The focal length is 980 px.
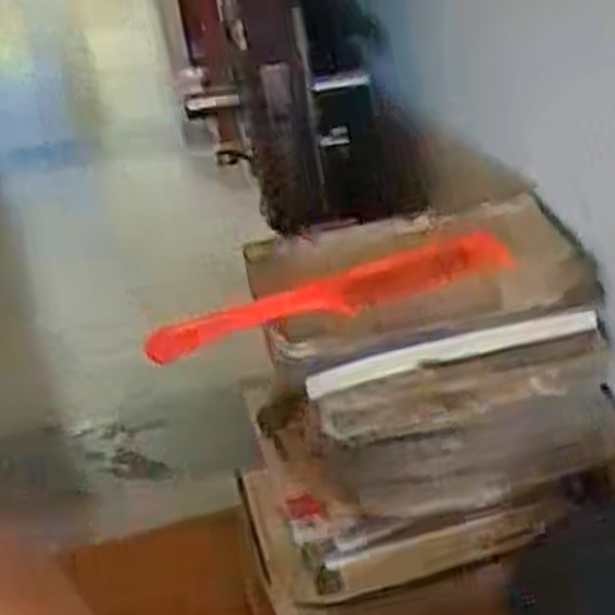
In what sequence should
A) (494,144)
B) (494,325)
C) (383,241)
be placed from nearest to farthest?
(494,144), (494,325), (383,241)

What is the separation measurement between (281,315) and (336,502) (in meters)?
0.127

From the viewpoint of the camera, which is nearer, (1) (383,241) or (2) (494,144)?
(2) (494,144)

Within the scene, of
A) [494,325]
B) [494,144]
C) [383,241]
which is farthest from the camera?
[383,241]

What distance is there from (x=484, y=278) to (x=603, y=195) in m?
0.087

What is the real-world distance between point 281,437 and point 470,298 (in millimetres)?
143

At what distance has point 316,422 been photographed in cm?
59.8

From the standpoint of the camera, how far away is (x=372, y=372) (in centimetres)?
58.0

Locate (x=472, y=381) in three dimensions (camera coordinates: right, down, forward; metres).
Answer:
(0.099, 0.045, 0.588)

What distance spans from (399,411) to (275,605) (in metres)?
0.151

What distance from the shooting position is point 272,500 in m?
0.620

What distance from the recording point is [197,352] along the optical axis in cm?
57.7

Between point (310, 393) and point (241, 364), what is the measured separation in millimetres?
45

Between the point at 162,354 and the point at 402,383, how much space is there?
14.1 centimetres

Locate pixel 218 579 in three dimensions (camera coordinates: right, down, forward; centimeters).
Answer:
(-5.6, 17.1, 62.9)

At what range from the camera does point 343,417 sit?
1.950ft

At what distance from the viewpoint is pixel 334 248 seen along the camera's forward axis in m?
0.645

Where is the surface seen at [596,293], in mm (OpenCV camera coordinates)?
(172, -8, 576)

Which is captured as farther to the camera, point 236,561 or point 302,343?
point 236,561

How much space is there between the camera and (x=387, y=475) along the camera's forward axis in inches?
23.98

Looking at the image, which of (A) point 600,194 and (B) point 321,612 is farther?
(B) point 321,612

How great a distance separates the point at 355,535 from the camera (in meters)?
0.620

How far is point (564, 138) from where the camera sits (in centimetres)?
51.6
